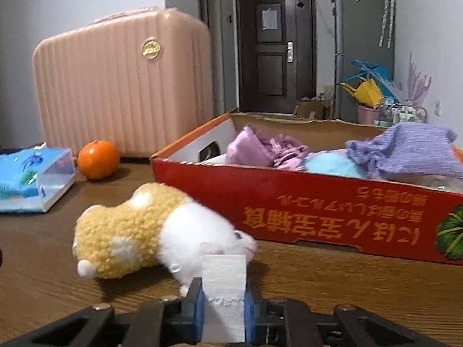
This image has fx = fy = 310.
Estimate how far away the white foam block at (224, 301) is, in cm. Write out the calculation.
Real span ≈ 3.7 cm
Edges: (224, 255), (224, 343)
Span in pixels = 343 - 255 = 88 px
Distance from the camera = focal length * real span / span in pixels = 310 * 3.7 / 88 = 13.0 cm
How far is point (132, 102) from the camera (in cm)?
43.5
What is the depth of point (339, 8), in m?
2.24
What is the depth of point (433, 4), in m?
1.22
